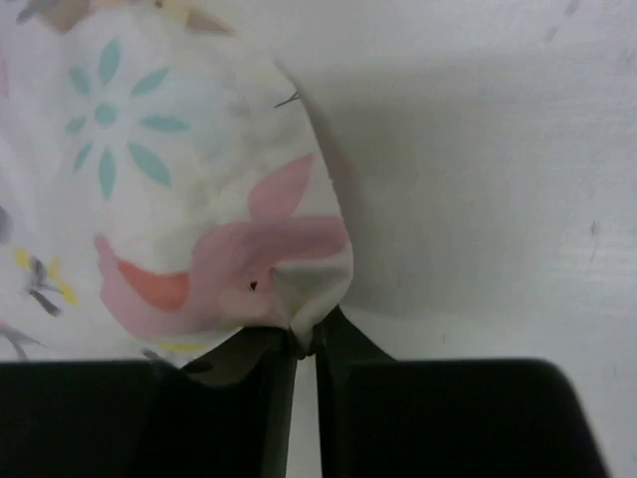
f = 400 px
Prompt: I'm trying to figure out if the spot at column 388, row 331 or the spot at column 584, row 71 is closer to the camera. Which?
Response: the spot at column 584, row 71

Prompt: I'm trying to figure out if the spot at column 101, row 192 or the spot at column 622, row 237 is closer to the camera. Which?
Response: the spot at column 622, row 237

Prompt: What's the camera's distance to the spot at column 399, row 286? I need it in centimeters.
Response: approximately 13.4 cm

Prompt: Any idea how far the spot at column 488, row 251 is from the spot at column 584, row 71? I need it in centimeters.
Response: approximately 5.3 cm

Prompt: How far is the spot at column 488, row 251 from me, looking through this camera? I need it in centimeters.
Response: approximately 12.1 cm

